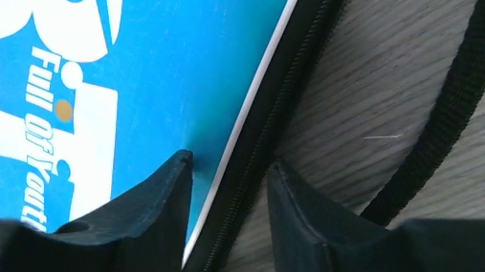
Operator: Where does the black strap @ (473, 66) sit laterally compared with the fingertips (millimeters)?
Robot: right by 76
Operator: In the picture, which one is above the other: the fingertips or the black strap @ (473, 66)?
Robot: the black strap @ (473, 66)
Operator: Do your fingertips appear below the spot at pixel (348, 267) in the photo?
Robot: no
